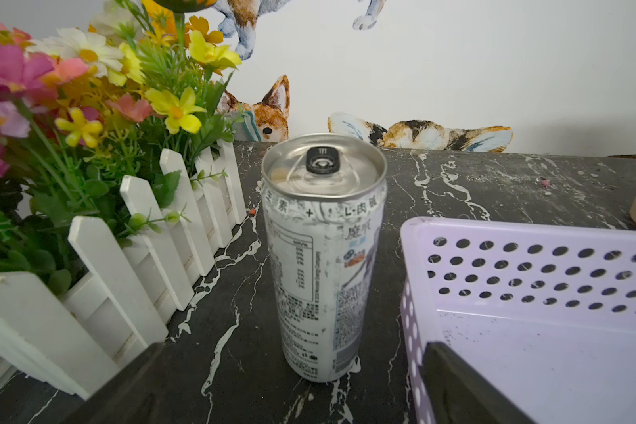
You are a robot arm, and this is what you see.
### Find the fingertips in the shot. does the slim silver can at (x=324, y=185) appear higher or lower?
Higher

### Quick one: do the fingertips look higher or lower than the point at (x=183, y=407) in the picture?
Higher

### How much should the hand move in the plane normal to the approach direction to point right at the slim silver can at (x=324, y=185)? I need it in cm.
Right 1.0 cm, then up 4.7 cm

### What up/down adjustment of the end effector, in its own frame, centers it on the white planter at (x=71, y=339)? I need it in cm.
Down 3.2 cm

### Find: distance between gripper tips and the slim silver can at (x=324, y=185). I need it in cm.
Approximately 6.0 cm

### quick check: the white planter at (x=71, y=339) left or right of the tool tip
Left

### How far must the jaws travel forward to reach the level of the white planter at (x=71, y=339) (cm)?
Approximately 3.2 cm

